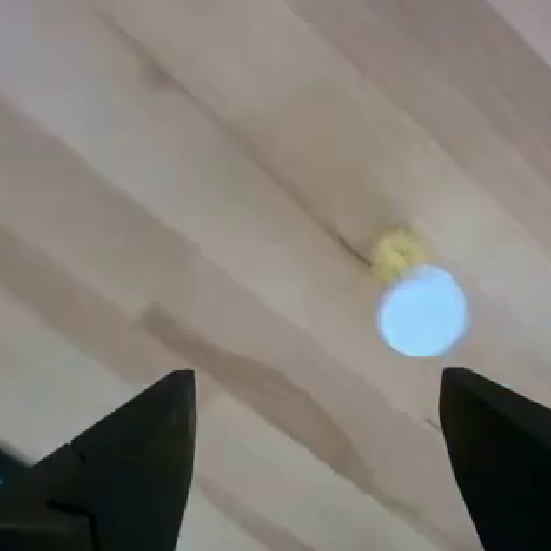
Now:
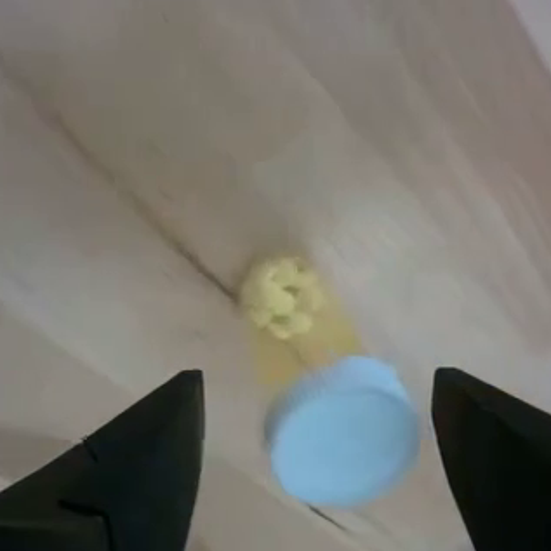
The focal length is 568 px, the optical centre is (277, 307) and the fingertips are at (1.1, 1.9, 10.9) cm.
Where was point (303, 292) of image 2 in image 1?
[410, 252]
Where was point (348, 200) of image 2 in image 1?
[435, 190]
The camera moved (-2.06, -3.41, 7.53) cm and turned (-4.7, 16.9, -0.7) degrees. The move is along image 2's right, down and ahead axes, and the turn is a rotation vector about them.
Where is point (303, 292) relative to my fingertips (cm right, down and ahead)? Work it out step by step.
Match in image 1: (410, 252)
Lens distortion: small
Corrected for the turn = (410, 252) rotated by (4.7, -16.9, 0.7) degrees = (241, 207)
Parallax in y = 207 - 292 = -85 px
Pixels from centre = 207 - 307 = -100 px
Depth = (focal length · move down - pixels from centre · move ahead) / parallax = (568 · (-3.41) - (-100) · 7.53) / (-85) = (-1936.88 - (-753)) / (-85) = -1183.88 / (-85) = 13.9 cm
Right of the camera = (x - centre x) · depth / focal length = (303 - 277) · 13.9 / 568 = 0.6 cm
Down from the camera = (y - centre y) · depth / focal length = (292 - 307) · 13.9 / 568 = -0.4 cm
From the fingertips = (right, down, depth) - fingertips = (0.6, -0.4, 13.9) - (1.1, 1.9, 10.9) = (-0.5, -2.3, 3.0) cm
If I closed now, would that point be between the fingertips? no
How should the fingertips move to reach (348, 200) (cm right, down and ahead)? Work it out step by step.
Match in image 1: (435, 190)
Lens distortion: small
Corrected for the turn = (435, 190) rotated by (4.7, -16.9, 0.7) degrees = (267, 146)
Parallax in x = 267 - 348 = -81 px
Pixels from centre = 267 - 277 = -10 px
Depth = (focal length · move right - pixels from centre · move ahead) / parallax = (568 · (-2.06) - (-10) · 7.53) / (-81) = (-1170.08 - (-75.3)) / (-81) = -1094.78 / (-81) = 13.5 cm
Right of the camera = (x - centre x) · depth / focal length = (348 - 277) · 13.5 / 568 = 1.7 cm
Down from the camera = (y - centre y) · depth / focal length = (200 - 307) · 13.5 / 568 = -2.5 cm
From the fingertips = (right, down, depth) - fingertips = (1.7, -2.5, 13.5) - (1.1, 1.9, 10.9) = (0.6, -4.4, 2.6) cm
If I closed now, would that point be between the fingertips? no
